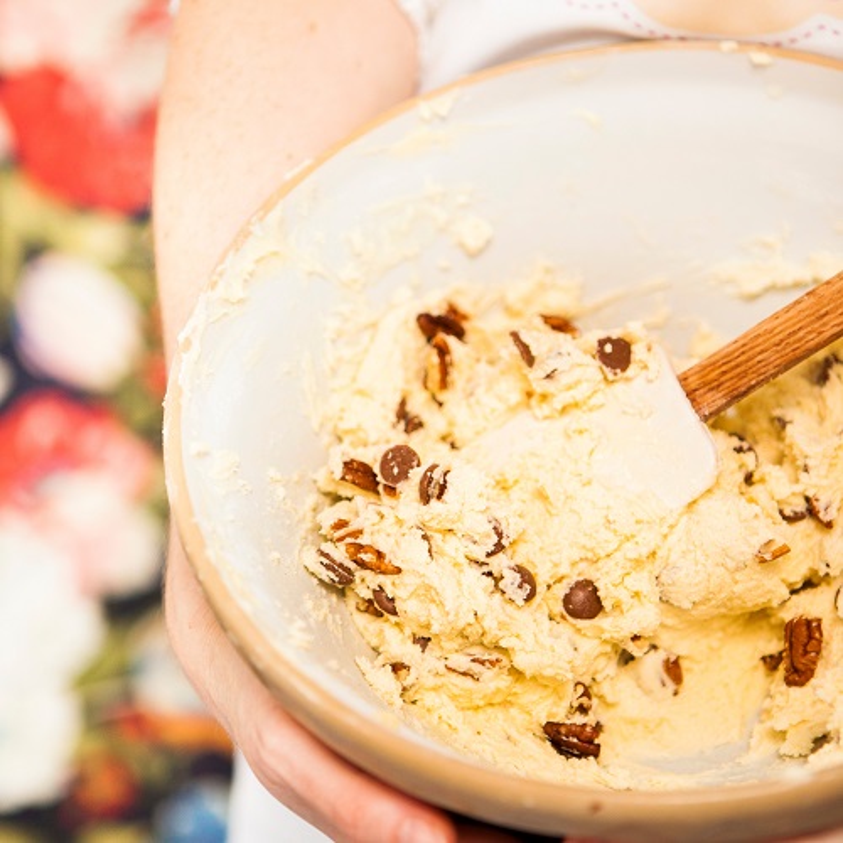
(1) The pecan piece at pixel column 801, row 649 length? Reply in plain English.
Solution: Judging from the image, the pecan piece at pixel column 801, row 649 is about 2.0 cm long.
(2) i need the depth for the pecan piece at pixel column 801, row 649
Reply in plain English.
Solution: The camera sees the pecan piece at pixel column 801, row 649 at a depth of 46.9 cm.
(3) Edge to edge, how wide is the pecan piece at pixel column 801, row 649? Reply in plain English.
Solution: To fit around the pecan piece at pixel column 801, row 649, the fingers should spread 1.1 cm.
